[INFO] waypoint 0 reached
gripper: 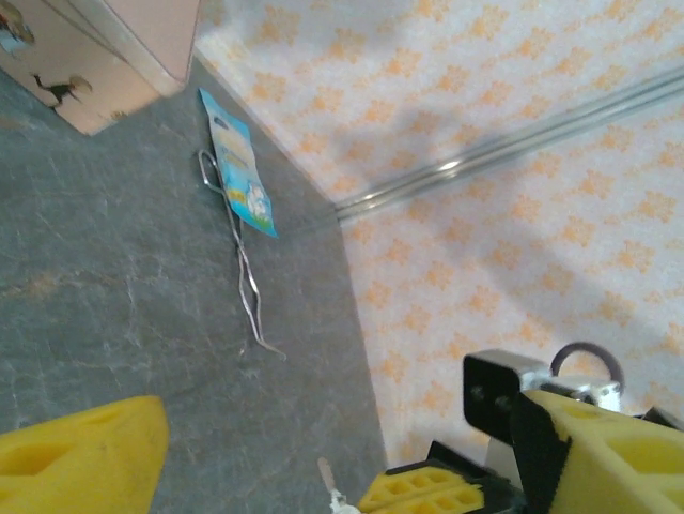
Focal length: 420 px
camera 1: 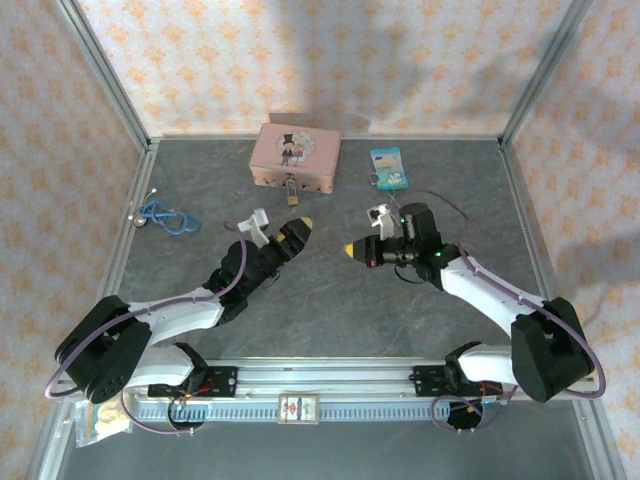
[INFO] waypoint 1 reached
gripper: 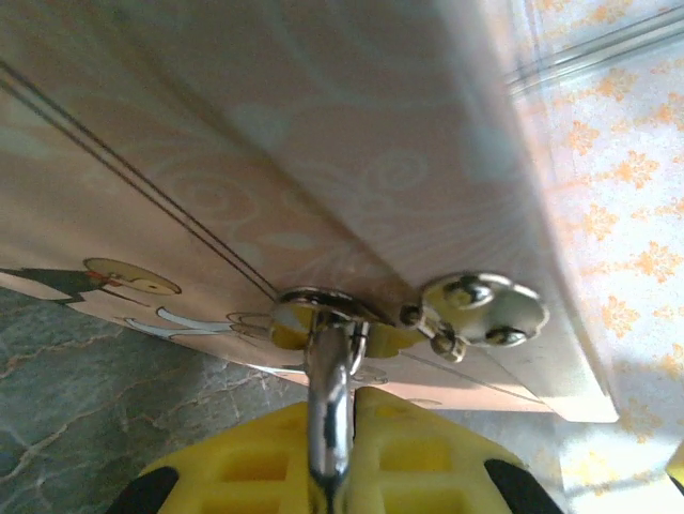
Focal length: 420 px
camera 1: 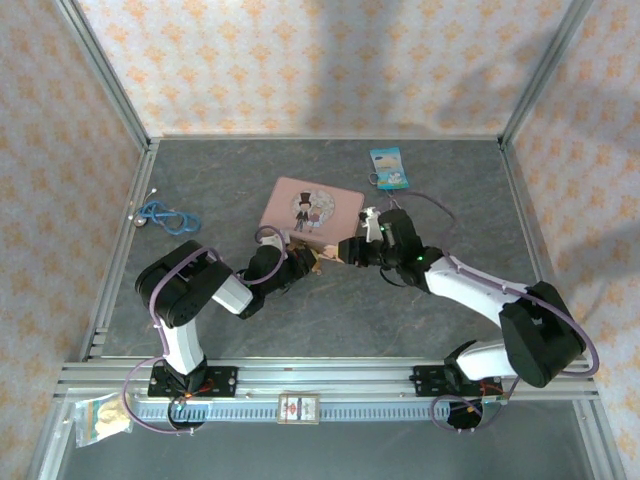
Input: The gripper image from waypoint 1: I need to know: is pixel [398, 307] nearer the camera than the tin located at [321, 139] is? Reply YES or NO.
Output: NO
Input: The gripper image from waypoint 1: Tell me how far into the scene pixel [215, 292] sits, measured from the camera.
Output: It's about 65 millimetres away.
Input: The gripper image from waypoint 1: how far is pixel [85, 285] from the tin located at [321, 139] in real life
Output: 53 millimetres
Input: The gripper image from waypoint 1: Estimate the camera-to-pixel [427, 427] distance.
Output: 73 millimetres, roughly.
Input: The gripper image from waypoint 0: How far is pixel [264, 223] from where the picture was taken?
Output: The depth is 476 millimetres.
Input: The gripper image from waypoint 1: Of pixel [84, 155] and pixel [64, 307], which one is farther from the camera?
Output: Pixel [64, 307], it's more distant.
